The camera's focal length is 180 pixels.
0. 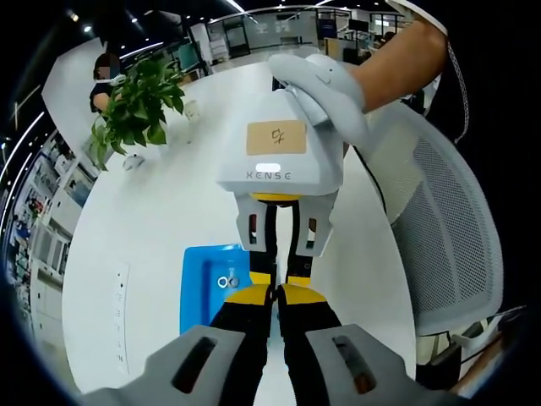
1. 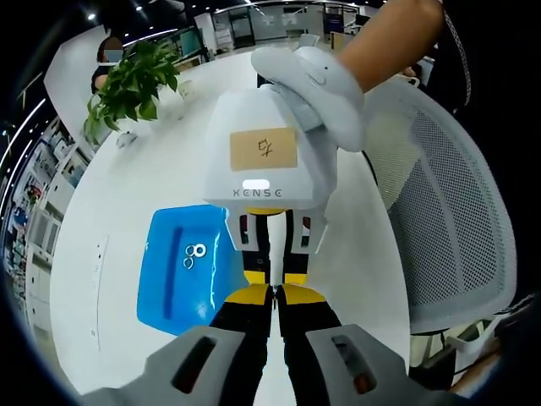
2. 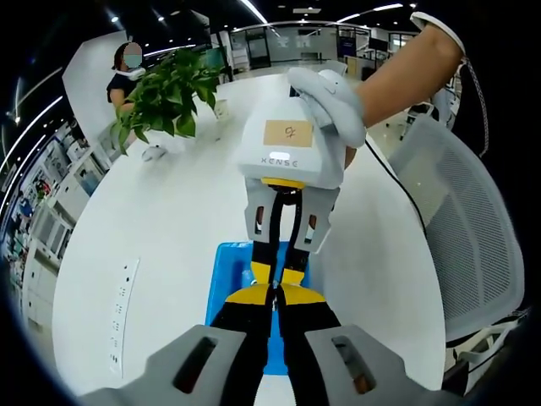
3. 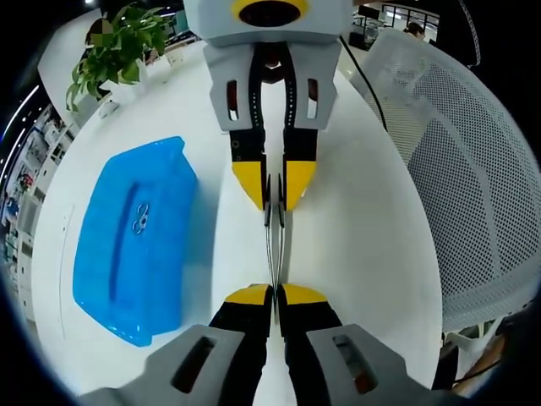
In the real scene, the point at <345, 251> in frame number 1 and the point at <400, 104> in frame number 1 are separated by 29.5 cm, point to point.
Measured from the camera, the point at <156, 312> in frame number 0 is 24.2 cm away.
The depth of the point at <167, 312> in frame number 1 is 19.0 cm.
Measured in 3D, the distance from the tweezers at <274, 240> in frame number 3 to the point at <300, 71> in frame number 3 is 12.4 cm.
